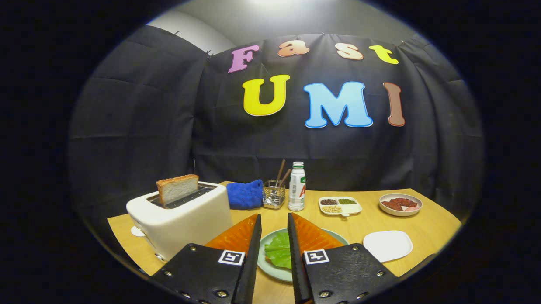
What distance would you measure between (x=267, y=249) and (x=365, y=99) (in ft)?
2.736

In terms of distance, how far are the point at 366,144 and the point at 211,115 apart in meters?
0.982

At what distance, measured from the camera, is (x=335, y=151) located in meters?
0.656

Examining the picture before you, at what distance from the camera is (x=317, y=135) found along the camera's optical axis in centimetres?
68.6

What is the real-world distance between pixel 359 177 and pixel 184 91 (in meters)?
1.316

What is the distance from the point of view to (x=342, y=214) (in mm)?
385

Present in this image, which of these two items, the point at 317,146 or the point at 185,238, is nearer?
the point at 185,238

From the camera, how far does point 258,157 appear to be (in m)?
0.803

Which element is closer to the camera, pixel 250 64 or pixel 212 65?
pixel 250 64

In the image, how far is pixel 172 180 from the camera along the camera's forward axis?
7.94 inches

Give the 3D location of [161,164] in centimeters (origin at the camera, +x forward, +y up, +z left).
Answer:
(70.4, -8.9, 71.7)

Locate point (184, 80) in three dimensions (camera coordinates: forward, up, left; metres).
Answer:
(0.772, 0.622, 0.660)

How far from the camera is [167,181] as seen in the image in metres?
0.191

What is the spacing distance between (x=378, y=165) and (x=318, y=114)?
452 mm

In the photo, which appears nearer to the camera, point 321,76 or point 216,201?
point 216,201

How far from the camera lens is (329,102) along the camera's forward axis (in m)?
0.646

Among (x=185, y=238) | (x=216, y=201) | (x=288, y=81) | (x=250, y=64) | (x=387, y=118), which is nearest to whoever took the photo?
(x=185, y=238)

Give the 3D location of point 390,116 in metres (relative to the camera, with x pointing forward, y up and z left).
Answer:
(0.527, 0.228, -0.651)

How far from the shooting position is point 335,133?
64.9 cm

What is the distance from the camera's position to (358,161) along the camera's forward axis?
61.6 cm

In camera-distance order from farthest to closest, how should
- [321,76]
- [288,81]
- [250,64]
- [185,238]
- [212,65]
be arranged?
[212,65], [250,64], [288,81], [321,76], [185,238]

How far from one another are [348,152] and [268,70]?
2.436ft

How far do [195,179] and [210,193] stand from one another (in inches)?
1.89
